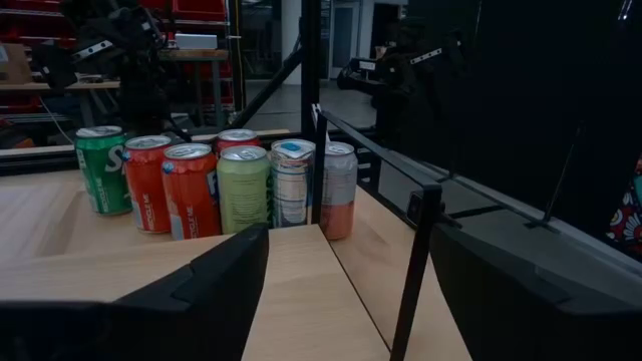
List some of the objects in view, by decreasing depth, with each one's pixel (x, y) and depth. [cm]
red storage bin: [227, 94], 365.0 cm
black metal frame: [238, 80], 361.1 cm
red storage bin: [225, 68], 326.3 cm
red soda can: [225, 139], 44.0 cm
green soda can: [99, 149], 43.8 cm
wooden workbench: [52, 245], 40.9 cm
red soda can: [189, 169], 37.3 cm
light green can: [243, 171], 36.7 cm
white blue can: [291, 159], 35.9 cm
black metal frame: [429, 212], 17.2 cm

